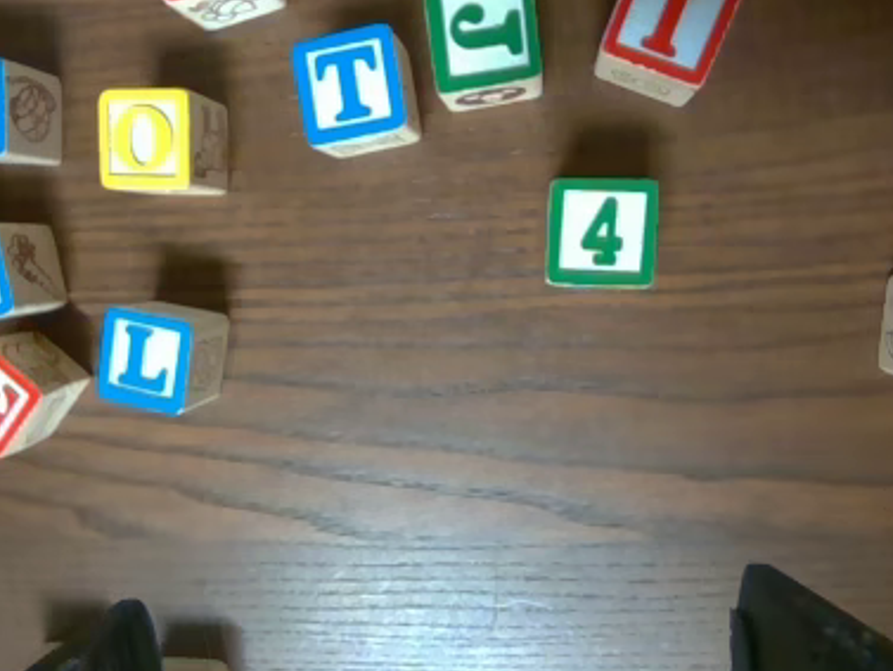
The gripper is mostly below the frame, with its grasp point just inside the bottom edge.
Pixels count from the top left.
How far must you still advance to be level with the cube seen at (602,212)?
About 143 millimetres.

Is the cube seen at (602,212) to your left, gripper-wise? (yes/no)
No.

